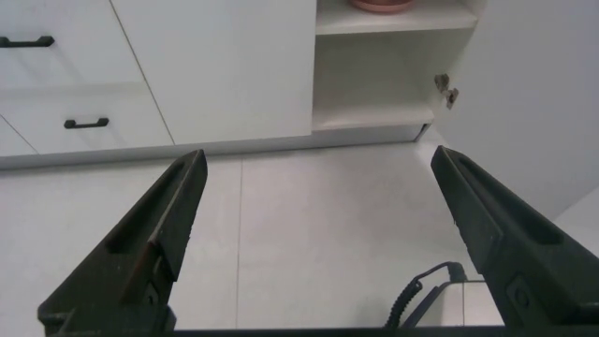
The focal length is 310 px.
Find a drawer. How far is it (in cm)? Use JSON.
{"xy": [117, 104], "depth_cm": 71.6}
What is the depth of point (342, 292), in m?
0.697
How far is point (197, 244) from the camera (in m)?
0.765
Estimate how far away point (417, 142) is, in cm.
99.8
